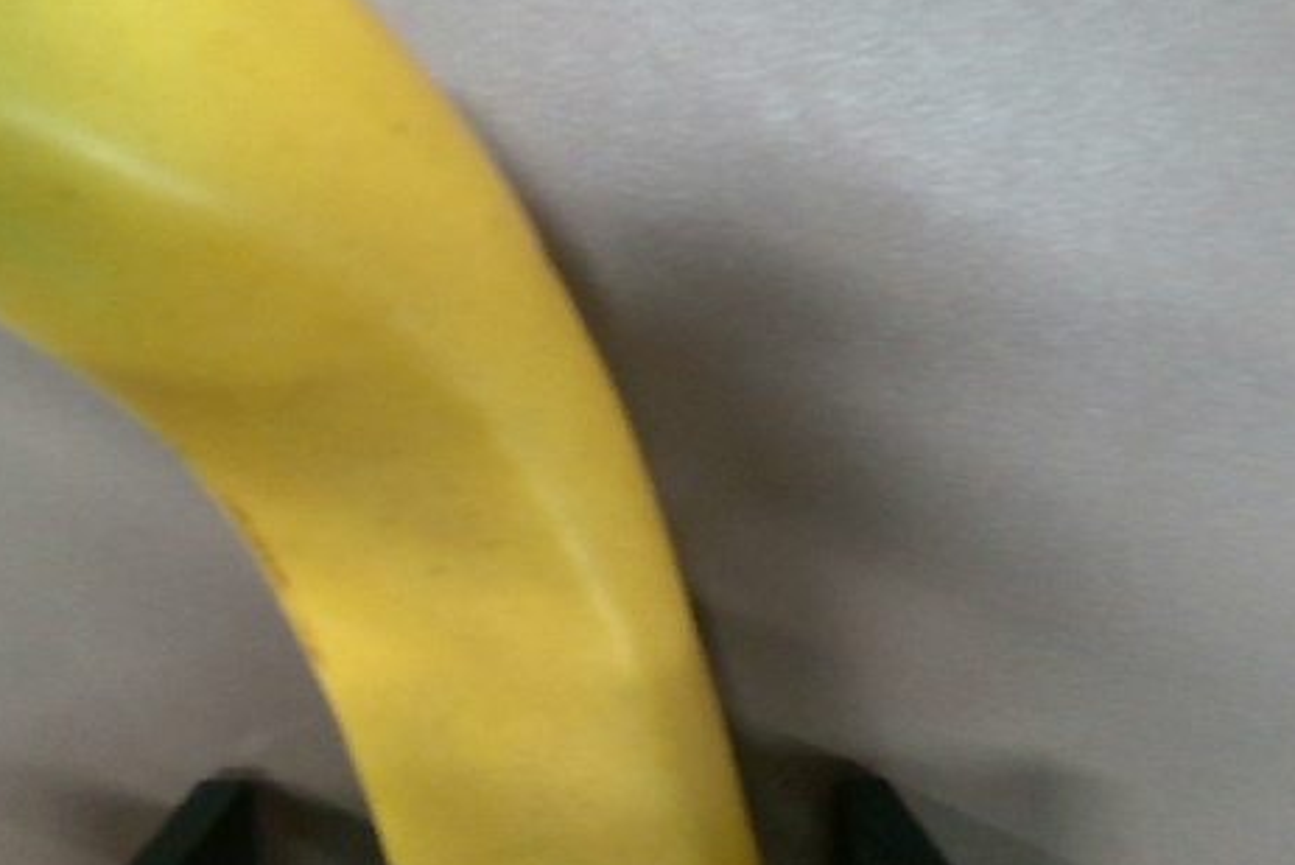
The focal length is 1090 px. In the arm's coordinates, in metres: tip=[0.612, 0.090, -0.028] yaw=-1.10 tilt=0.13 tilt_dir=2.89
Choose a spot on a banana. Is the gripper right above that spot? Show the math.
Banana: pixel (121, 113)
Spot straight below the gripper: (550, 808)
Error right in the image ≈ -0.020 m
Error up in the image ≈ 0.099 m
Image right, in the arm's axes = (cos(yaw), sin(yaw)) = (cos(-1.10), sin(-1.10)) = (0.454, -0.891)
Image up, in the arm's axes = (-sin(yaw), cos(yaw)) = (0.891, 0.454)
Move = error right · image right + error up · image up = -0.020 · (0.454, -0.891) + 0.099 · (0.891, 0.454) = (0.079, 0.063) m
Goal = tip + move = (0.612, 0.090) + (0.079, 0.063) = (0.691, 0.153) m
Distance to move = √(0.079² + 0.063²) = 0.101 m
Lined up (within 0.02 m)? 0.101 ≥ 0.02, so no
